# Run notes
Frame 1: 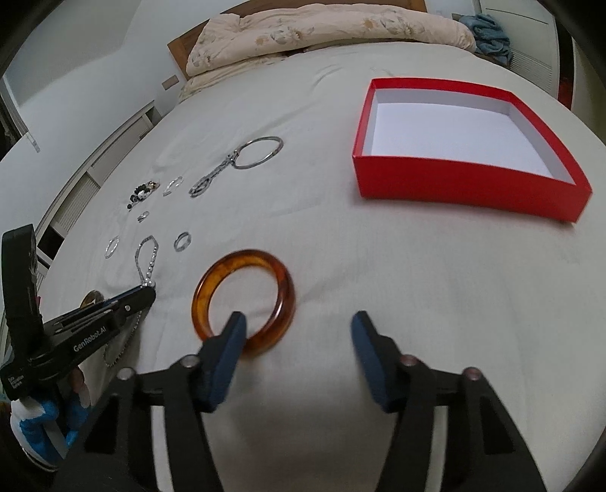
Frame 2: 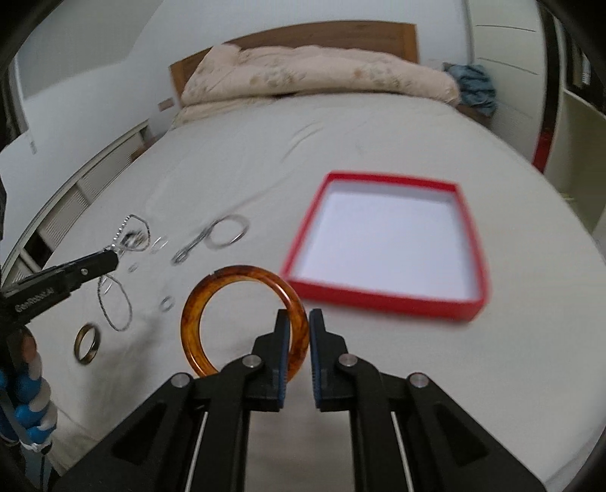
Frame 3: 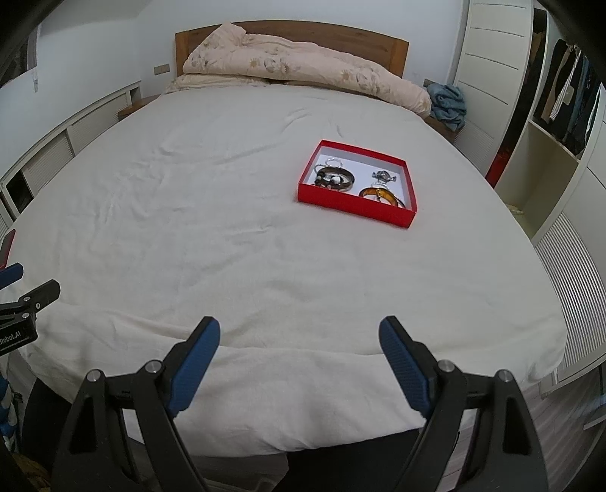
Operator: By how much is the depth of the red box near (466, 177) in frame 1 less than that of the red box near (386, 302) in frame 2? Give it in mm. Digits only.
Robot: 80
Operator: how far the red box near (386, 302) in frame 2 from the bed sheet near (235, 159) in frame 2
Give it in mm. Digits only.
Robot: 490
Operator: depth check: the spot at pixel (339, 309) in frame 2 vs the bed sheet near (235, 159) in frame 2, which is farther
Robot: bed sheet near (235, 159) in frame 2
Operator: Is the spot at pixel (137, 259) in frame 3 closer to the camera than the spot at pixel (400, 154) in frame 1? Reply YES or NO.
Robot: NO
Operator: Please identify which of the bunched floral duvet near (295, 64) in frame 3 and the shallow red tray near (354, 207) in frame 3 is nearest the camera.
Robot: shallow red tray
